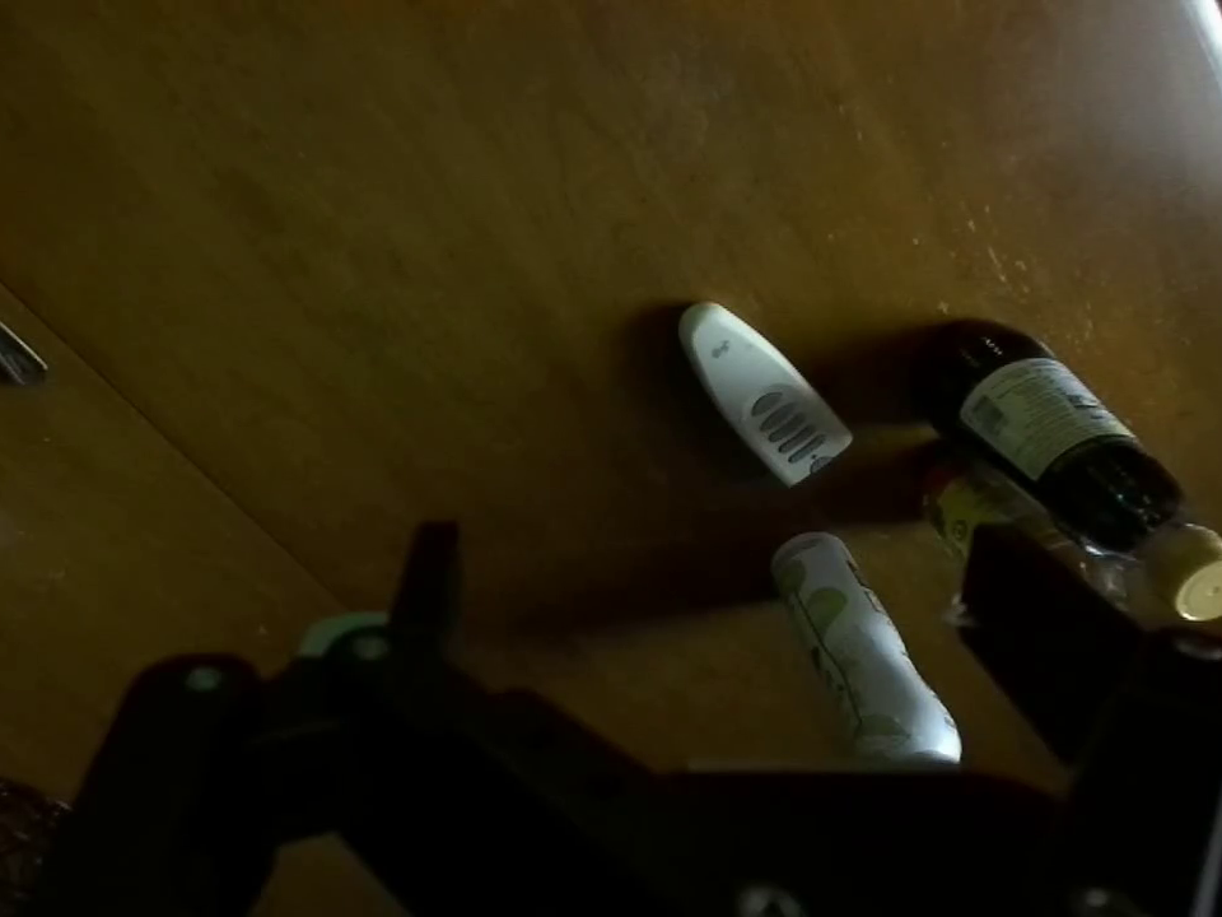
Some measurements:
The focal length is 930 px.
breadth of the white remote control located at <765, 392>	48 mm.
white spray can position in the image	<862, 651>
